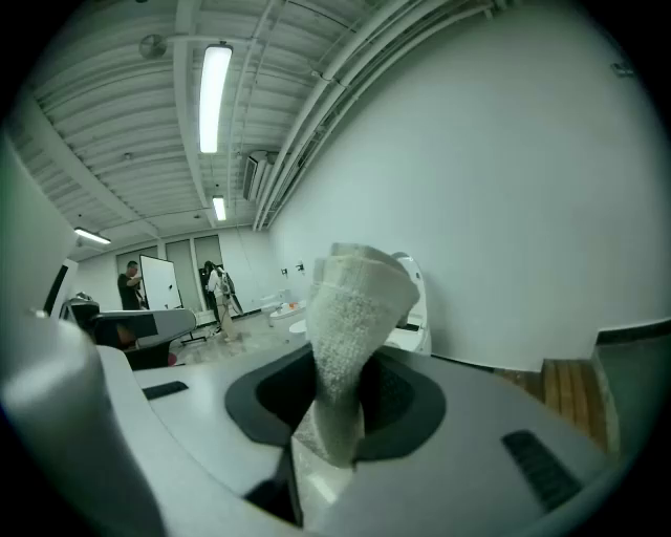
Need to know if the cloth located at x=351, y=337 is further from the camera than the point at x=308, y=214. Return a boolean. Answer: False
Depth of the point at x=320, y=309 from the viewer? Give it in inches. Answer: 3.4 inches.
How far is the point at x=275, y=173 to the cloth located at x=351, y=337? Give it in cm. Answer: 265.4 centimeters.
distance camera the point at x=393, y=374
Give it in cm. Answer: 6.3 centimeters.
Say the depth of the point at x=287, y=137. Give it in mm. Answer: 1489 millimeters.
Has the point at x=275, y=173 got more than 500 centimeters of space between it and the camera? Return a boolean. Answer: False
